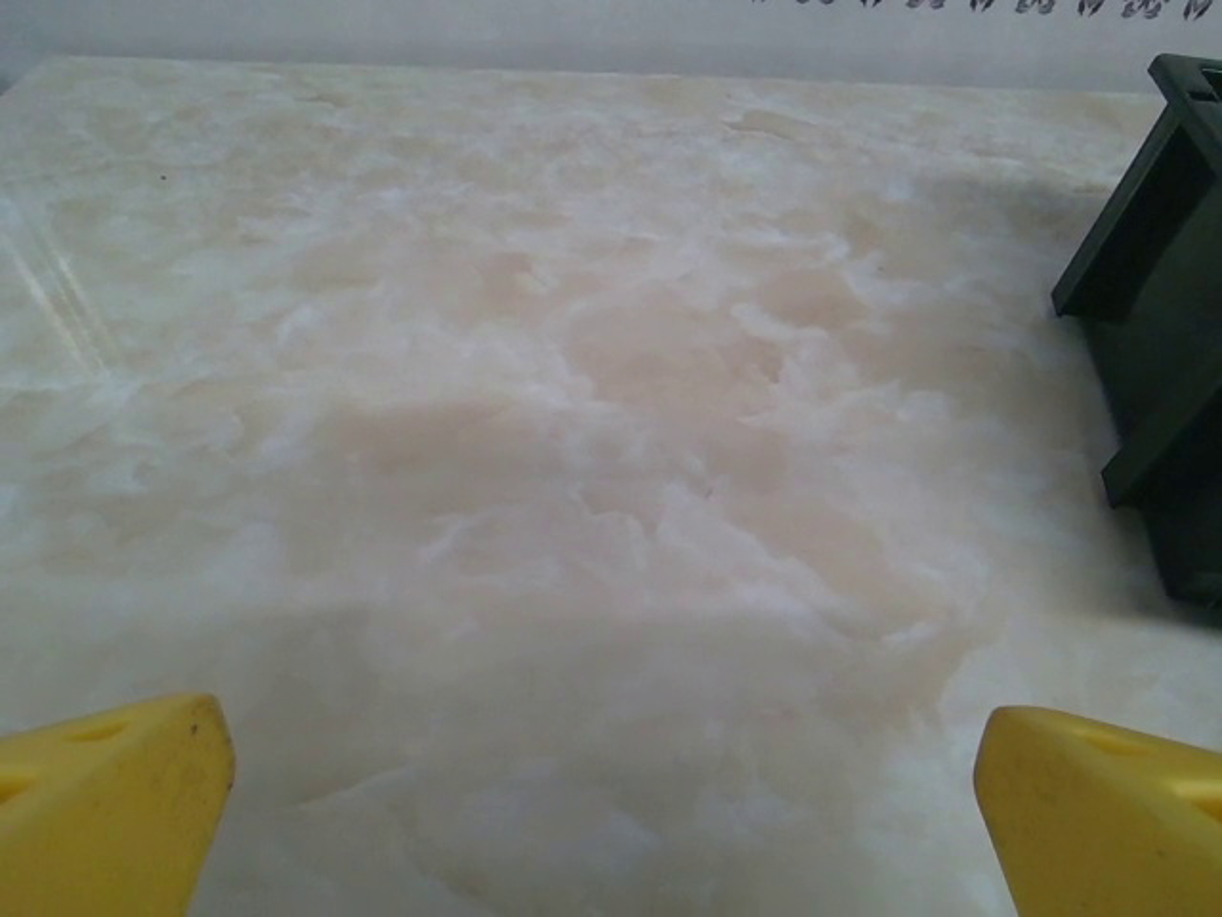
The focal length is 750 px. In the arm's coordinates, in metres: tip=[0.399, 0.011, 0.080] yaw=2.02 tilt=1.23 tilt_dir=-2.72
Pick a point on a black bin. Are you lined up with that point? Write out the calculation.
Black bin: pixel (1165, 325)
Where the gripper would land if lowered vertically: (578, 891)
Error right in the image ≈ 0.166 m
Error up in the image ≈ 0.142 m
Image right, in the arm's axes = (cos(yaw), sin(yaw)) = (cos(2.02), sin(2.02)) = (-0.434, 0.901)
Image up, in the arm's axes = (-sin(yaw), cos(yaw)) = (-0.901, -0.434)
Move = error right × image right + error up × image up = 0.166 × (-0.434, 0.901) + 0.142 × (-0.901, -0.434) = (-0.200, 0.088) m
New position = tip + move = (0.399, 0.011) + (-0.200, 0.088) = (0.199, 0.099) m
Length of the move = √((-0.200)² + 0.088²) = 0.219 m
Lined up (within 0.02 m)? 0.219 ≥ 0.02, so no
